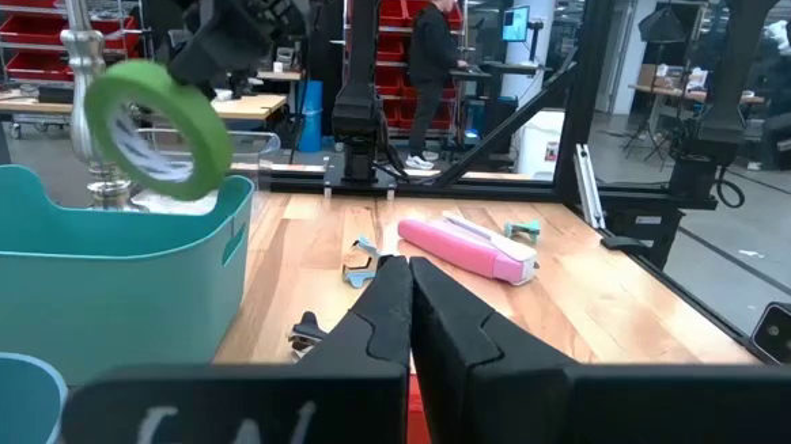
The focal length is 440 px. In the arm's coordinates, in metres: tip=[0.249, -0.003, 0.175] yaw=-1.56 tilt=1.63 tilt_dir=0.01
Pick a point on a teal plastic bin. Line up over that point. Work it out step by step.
Teal plastic bin: at (93, 289)
Spot straight below the gripper: below the image
Gap right in the image ≈ -0.174 m
Gap up in the image ≈ 0.137 m
Image right, in the arm's axes = (cos(yaw), sin(yaw)) = (cos(-1.56), sin(-1.56)) = (0.011, -1.000)
Image up, in the arm's axes = (-sin(yaw), cos(yaw)) = (1.000, 0.011)
Move = gap right × image right + gap up × image up = -0.174 × (0.011, -1.000) + 0.137 × (1.000, 0.011) = (0.135, 0.176) m
New position = tip + move = (0.249, -0.003) + (0.135, 0.176) = (0.384, 0.173) m
Length of the move = √(0.135² + 0.176²) = 0.222 m
Lined up before the move (within 0.02 m)? 0.222 ≥ 0.02, so no
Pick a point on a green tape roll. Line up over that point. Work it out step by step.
Green tape roll: at (136, 82)
Spot straight below the gripper: below the image
Gap right in the image ≈ -0.186 m
Gap up in the image ≈ 0.235 m
Image right, in the arm's axes = (cos(yaw), sin(yaw)) = (cos(-1.56), sin(-1.56)) = (0.011, -1.000)
Image up, in the arm's axes = (-sin(yaw), cos(yaw)) = (1.000, 0.011)
Move = gap right × image right + gap up × image up = -0.186 × (0.011, -1.000) + 0.235 × (1.000, 0.011) = (0.233, 0.189) m
New position = tip + move = (0.249, -0.003) + (0.233, 0.189) = (0.482, 0.186) m
Length of the move = √(0.233² + 0.189²) = 0.300 m
Lined up before the move (within 0.02 m)? 0.300 ≥ 0.02, so no
